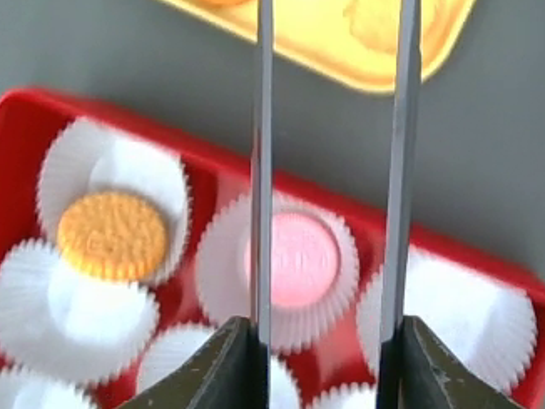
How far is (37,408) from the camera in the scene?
32.6 cm

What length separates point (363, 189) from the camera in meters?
0.313

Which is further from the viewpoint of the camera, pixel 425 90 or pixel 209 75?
pixel 209 75

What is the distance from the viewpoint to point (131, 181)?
328 mm

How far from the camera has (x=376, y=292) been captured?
293mm

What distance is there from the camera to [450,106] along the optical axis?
11.89 inches

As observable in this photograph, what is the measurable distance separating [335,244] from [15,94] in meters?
0.149

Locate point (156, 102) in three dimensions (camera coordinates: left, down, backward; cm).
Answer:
(5.6, -5.0, -33.1)

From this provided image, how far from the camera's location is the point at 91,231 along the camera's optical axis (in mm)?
305

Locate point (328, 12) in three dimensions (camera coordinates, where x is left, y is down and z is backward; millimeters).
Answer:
(-27, -89, -309)

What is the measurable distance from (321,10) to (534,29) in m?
0.098

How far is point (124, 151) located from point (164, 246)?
0.051m

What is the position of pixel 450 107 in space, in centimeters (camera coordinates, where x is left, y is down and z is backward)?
(-8.3, -4.5, -30.2)

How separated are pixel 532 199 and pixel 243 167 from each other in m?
0.135

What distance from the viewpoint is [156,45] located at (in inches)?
12.98

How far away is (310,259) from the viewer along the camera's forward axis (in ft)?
1.006

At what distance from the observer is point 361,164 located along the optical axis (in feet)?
1.024

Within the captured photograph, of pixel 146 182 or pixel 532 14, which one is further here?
pixel 146 182

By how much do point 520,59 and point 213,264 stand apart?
16.9cm

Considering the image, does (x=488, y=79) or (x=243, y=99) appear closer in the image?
(x=488, y=79)

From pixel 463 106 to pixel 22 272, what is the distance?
0.734ft
